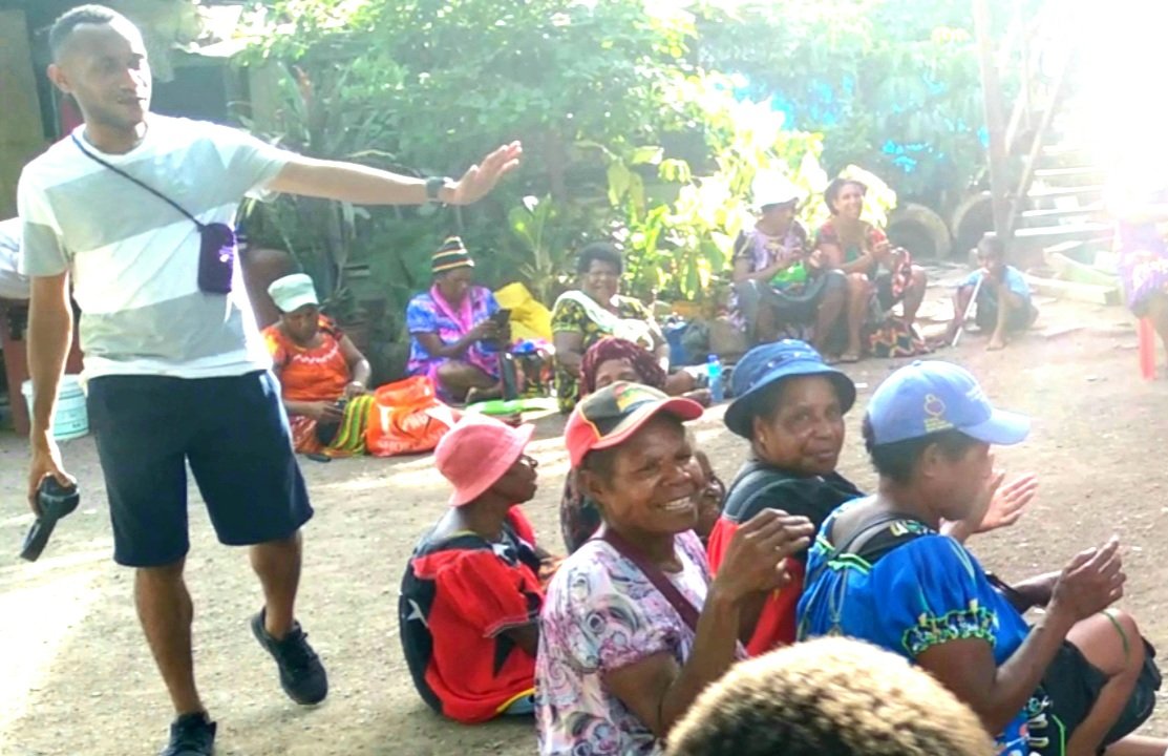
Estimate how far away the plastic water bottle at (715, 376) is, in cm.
867.2
